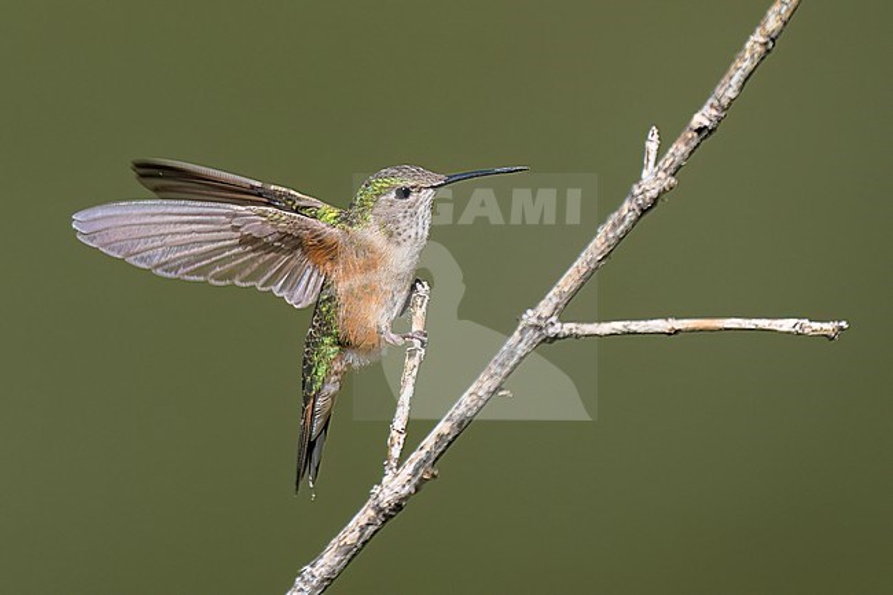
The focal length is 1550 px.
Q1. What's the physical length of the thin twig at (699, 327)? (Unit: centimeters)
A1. About 5.3 centimeters.

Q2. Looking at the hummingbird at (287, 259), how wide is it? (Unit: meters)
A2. About 0.077 meters.

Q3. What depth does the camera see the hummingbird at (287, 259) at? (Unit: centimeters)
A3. About 35.3 centimeters.

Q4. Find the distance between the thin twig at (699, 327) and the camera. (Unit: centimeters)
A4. About 27.1 centimeters.

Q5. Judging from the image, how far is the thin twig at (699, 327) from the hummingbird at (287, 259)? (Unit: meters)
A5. About 0.115 meters.

